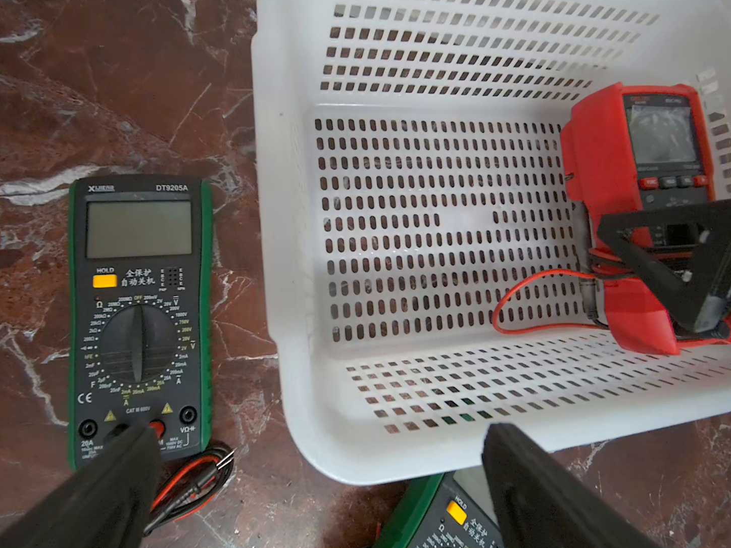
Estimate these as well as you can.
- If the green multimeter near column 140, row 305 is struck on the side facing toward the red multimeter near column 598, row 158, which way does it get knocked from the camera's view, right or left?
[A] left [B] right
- [A]
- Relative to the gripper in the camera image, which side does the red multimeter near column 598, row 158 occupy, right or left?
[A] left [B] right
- [B]
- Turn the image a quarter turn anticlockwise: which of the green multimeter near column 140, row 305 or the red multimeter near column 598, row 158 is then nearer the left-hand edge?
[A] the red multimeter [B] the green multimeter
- [A]
